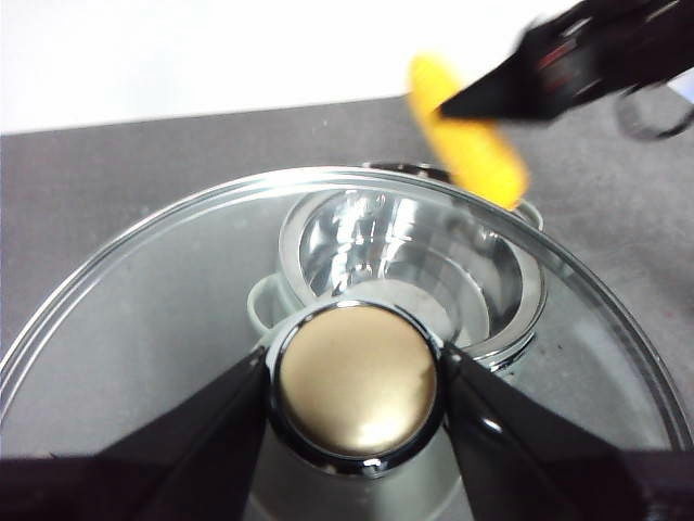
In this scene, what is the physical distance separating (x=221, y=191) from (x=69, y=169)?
54.7cm

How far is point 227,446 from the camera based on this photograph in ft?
0.327

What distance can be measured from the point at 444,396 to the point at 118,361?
43.4cm

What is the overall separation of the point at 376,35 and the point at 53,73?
1.534ft

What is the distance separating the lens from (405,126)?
31.63 inches

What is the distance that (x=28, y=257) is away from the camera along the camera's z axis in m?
0.548

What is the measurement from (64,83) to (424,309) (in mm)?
569

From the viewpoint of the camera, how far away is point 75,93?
0.683 m

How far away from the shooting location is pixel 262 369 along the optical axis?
12.3 centimetres

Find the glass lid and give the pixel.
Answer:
(142,315)

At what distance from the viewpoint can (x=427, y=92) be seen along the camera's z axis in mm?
336

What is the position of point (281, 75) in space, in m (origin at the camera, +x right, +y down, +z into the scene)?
(-0.116, -0.293, 0.780)

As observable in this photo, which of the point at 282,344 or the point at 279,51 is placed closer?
the point at 282,344

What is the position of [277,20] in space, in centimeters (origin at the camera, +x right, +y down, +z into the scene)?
(-11.2, -34.7, 71.2)

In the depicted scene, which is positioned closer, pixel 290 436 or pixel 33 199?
pixel 290 436

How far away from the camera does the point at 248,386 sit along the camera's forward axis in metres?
0.109

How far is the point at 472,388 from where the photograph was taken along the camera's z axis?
0.106 meters

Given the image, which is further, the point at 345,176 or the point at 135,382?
the point at 135,382
